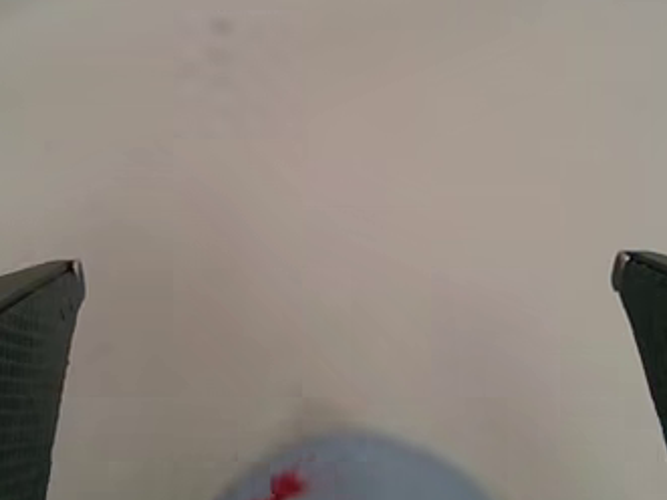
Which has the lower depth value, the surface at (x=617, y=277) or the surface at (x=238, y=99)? Closer: the surface at (x=617, y=277)
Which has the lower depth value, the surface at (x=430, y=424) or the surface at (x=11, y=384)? Closer: the surface at (x=11, y=384)
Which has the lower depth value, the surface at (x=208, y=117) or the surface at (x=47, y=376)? Closer: the surface at (x=47, y=376)
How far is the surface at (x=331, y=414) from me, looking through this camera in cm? The depth is 15.8 cm.
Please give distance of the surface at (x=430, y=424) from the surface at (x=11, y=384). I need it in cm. I'd say 9.6 cm.
